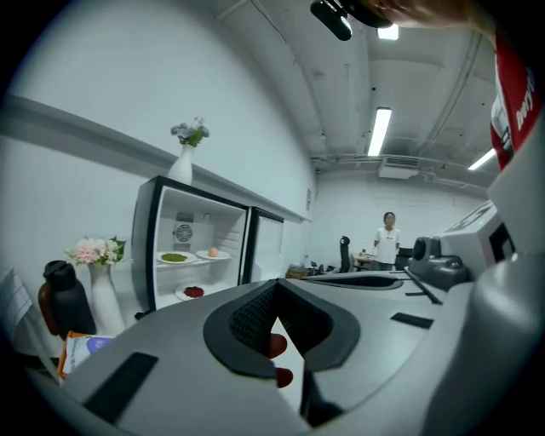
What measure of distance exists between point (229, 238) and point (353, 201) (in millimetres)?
3516

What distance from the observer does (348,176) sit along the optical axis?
331.4 cm

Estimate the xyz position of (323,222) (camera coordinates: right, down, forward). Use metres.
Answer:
(1.382, 0.161, 3.474)

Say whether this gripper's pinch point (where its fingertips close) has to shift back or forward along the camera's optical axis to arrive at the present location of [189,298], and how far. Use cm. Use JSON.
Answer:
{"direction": "forward", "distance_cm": 29.4}

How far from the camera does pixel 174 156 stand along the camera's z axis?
1.985ft

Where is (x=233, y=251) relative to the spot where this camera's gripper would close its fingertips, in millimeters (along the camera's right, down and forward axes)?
(-205, 117, 493)

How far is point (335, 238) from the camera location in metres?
3.219

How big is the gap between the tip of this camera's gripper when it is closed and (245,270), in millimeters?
537

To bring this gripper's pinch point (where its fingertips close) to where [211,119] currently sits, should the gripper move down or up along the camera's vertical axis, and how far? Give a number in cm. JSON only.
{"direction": "up", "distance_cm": 77.6}

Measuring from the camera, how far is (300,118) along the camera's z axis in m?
1.939

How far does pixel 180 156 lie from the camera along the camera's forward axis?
1.468 feet

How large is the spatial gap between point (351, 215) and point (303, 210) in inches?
56.37

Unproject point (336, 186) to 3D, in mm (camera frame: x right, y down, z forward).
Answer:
(1814, -871, 3448)

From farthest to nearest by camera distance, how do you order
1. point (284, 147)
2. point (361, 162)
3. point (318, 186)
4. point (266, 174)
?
point (318, 186) → point (361, 162) → point (284, 147) → point (266, 174)

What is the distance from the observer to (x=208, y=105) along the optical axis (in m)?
0.709

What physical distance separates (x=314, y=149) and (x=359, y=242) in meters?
2.557

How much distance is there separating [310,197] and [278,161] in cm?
182.4

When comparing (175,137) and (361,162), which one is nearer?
(175,137)

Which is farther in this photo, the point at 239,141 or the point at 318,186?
the point at 318,186

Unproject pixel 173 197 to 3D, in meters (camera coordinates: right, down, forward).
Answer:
(-0.361, -0.068, 0.391)

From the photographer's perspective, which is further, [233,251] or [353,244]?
[353,244]

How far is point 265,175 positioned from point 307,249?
272.1 centimetres

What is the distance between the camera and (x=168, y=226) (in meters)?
0.459

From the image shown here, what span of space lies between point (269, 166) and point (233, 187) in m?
0.571

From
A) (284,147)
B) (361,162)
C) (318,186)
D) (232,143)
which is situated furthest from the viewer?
(318,186)

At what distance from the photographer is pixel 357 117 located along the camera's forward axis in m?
1.745

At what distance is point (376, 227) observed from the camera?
2743mm
